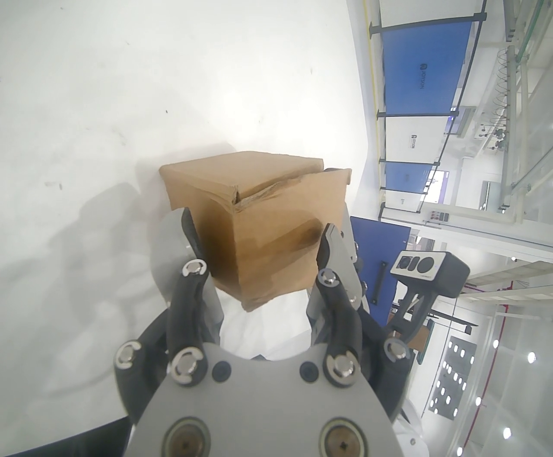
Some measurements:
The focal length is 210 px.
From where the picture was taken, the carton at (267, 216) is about 101 mm away.
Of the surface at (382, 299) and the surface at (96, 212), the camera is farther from the surface at (382, 299).
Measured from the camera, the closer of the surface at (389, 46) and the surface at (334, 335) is the surface at (334, 335).
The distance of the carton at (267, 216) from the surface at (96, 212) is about 98 mm.
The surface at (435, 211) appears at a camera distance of 5021 mm.
